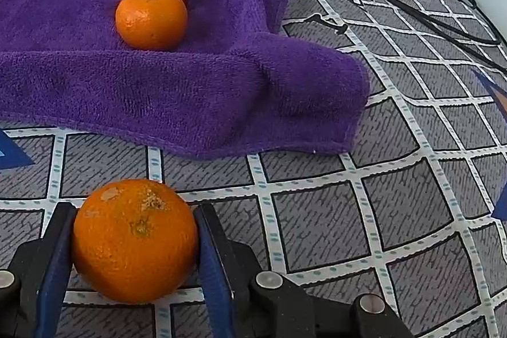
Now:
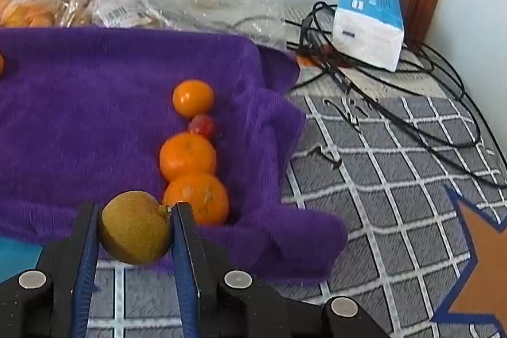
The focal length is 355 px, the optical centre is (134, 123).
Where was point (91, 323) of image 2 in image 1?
[16, 205]
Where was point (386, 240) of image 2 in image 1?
[418, 112]
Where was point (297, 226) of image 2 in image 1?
[295, 55]
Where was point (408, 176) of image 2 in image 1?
[428, 55]
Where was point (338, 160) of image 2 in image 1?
[342, 25]
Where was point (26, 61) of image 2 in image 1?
out of view
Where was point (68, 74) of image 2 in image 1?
out of view
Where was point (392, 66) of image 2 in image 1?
out of view
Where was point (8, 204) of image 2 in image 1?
out of view
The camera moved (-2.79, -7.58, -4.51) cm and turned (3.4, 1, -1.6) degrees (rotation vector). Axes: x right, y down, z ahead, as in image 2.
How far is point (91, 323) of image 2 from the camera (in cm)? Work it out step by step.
In image 1: (16, 205)
Lens distortion: too large to triangulate
Depth by eye ≈ 18.2 cm
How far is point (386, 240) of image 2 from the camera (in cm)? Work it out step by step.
In image 1: (418, 112)
Lens distortion: too large to triangulate
Depth by eye ≈ 19.4 cm
